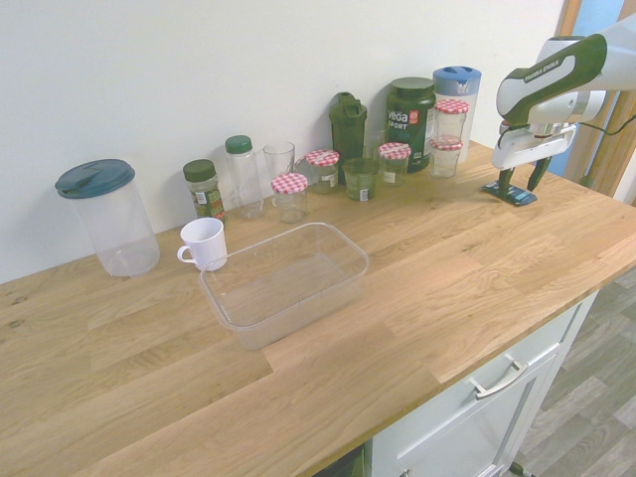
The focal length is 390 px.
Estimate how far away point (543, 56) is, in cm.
73.0
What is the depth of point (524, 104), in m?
0.655
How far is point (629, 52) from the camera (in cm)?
48.1
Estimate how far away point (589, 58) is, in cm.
51.5
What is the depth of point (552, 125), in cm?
78.4
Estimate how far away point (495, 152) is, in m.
0.834
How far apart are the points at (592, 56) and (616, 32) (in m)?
0.033
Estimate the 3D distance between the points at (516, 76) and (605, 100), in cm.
15.3
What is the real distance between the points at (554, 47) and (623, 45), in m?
0.252
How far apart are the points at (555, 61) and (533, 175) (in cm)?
40.7
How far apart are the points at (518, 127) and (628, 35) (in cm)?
32.6
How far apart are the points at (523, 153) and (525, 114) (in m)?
0.182
